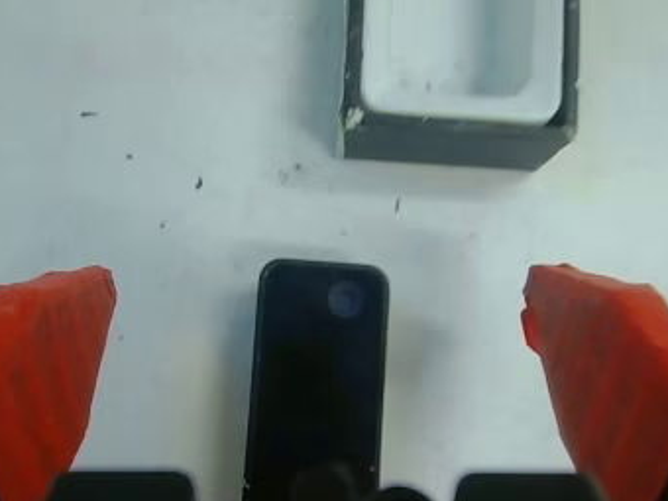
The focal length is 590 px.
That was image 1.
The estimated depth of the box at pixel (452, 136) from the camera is 12.8 centimeters.
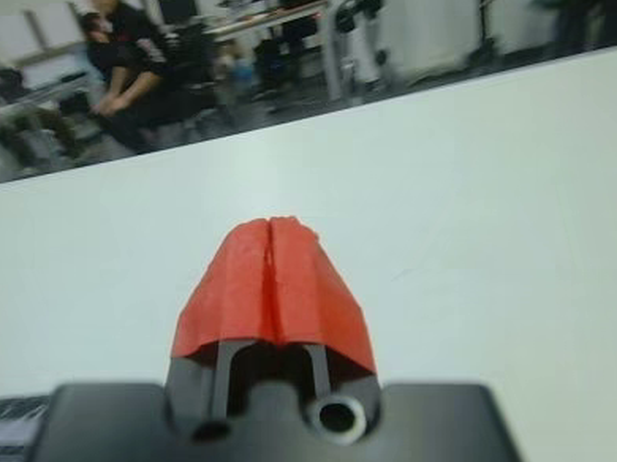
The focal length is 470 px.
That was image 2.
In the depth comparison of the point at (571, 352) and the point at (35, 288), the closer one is the point at (571, 352).
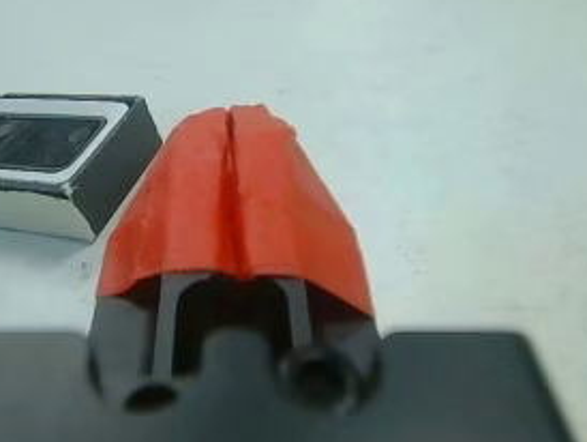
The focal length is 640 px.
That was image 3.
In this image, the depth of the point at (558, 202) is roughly 16.4 centimeters.
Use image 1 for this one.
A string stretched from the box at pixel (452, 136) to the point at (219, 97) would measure 5.6 centimeters.
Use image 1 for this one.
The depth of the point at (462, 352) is 13.4 centimeters.
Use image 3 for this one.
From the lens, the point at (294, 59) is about 24.4 centimeters away.
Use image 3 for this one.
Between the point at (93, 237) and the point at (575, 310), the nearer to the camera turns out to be the point at (575, 310).
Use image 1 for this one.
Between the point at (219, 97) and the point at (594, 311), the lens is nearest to the point at (594, 311).
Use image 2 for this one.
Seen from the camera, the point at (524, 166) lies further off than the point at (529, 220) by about 7.0 centimeters.
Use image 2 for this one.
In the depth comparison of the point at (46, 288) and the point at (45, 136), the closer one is the point at (46, 288).
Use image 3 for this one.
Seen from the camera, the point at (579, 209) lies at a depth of 16.1 centimeters.
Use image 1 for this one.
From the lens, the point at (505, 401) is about 13.3 centimeters away.
